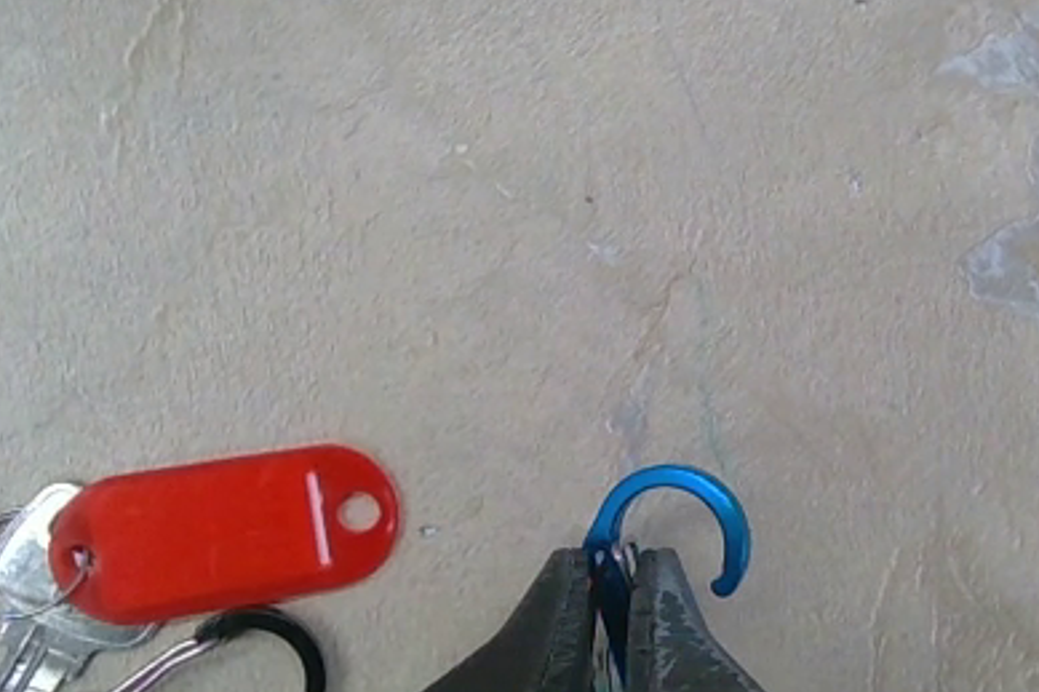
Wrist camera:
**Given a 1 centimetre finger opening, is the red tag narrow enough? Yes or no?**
No

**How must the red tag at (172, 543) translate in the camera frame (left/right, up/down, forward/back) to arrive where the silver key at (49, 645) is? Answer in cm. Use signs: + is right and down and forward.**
[-1.8, +1.5, -0.1]

